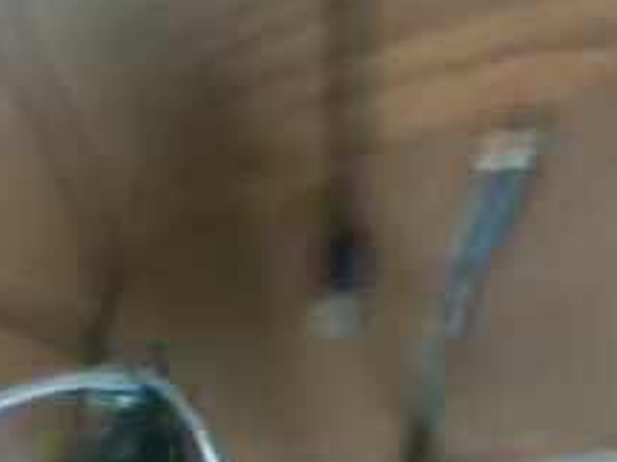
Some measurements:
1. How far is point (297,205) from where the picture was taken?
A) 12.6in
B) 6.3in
A)
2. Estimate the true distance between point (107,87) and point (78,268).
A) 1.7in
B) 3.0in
B)
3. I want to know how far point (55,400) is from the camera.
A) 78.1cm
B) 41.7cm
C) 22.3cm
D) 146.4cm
B)
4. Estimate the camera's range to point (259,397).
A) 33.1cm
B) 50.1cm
A)
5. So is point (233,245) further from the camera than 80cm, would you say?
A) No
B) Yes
A)
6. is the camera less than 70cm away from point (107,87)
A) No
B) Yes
B)
